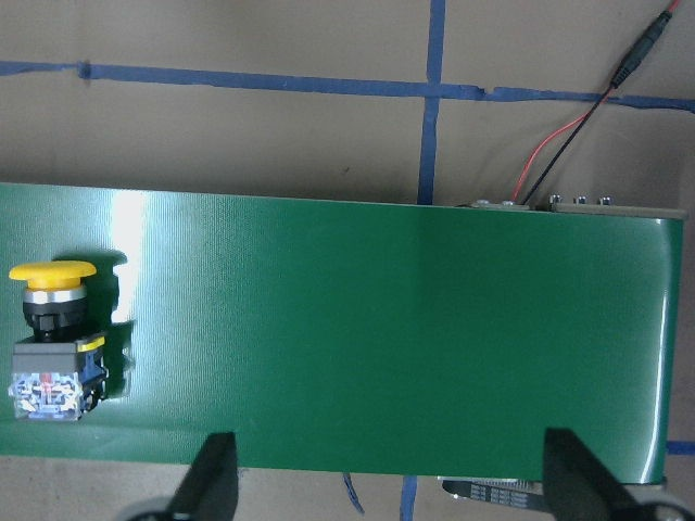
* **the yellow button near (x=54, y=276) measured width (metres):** 0.015
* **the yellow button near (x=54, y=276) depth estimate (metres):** 0.260
